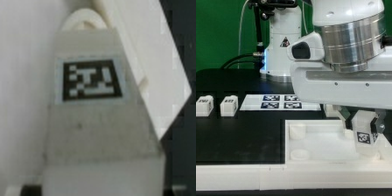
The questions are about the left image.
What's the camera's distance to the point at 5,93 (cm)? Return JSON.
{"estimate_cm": 14.6}
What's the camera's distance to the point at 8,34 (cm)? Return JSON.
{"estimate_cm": 14.4}
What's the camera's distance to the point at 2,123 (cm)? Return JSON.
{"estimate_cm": 14.7}
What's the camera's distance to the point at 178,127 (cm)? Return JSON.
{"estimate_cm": 17.7}
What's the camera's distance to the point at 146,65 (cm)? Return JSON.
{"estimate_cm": 13.7}
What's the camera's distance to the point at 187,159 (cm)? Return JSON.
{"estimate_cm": 18.0}
